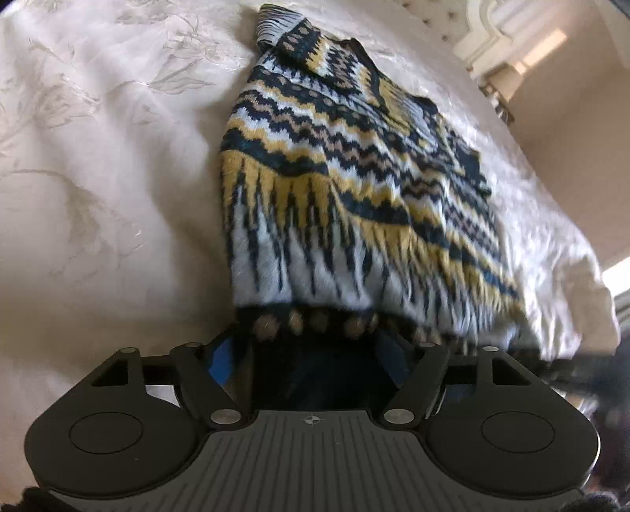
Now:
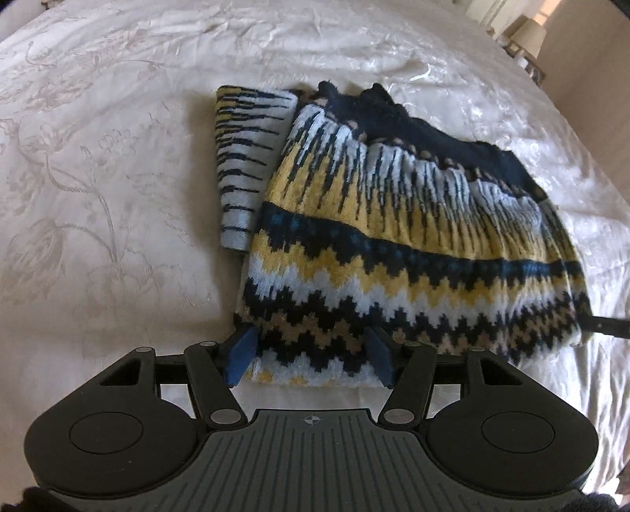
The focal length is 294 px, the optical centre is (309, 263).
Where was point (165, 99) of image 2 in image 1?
[228, 3]
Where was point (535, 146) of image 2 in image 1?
[475, 133]
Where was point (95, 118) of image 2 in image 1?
out of view
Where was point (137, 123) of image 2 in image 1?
[212, 4]
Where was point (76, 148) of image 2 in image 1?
out of view
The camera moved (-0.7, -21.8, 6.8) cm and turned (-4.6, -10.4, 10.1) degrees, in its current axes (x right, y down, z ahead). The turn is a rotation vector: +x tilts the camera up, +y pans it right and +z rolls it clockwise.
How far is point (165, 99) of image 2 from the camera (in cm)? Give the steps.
In image 1: (228, 3)
Lens distortion: too large to triangulate
Estimated depth ≈ 19.0 cm
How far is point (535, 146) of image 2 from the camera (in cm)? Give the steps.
In image 1: (475, 133)
Lens distortion: too large to triangulate
Estimated depth ≈ 43.4 cm
